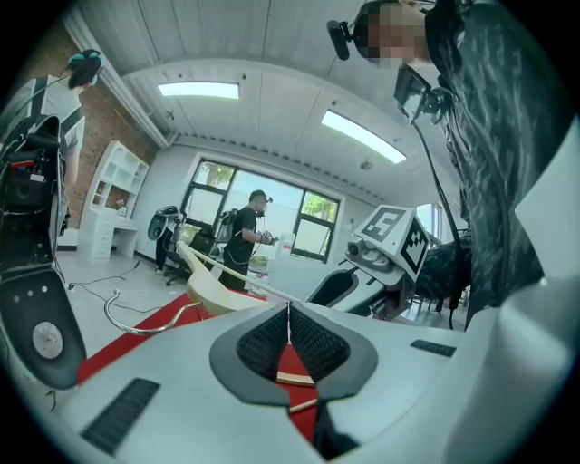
**What's the z-distance of pixel 297,199 from the camera?**
3.43 meters.

**Pixel 406,293 is how far from the camera?**
0.14 meters.

**How far from the camera would you say pixel 333,146 is?**
2.23 meters.

**Could you work out the distance between pixel 406,293 and pixel 244,158?**
3.52 meters.

**Say the depth of pixel 270,172.**
3.11 meters.

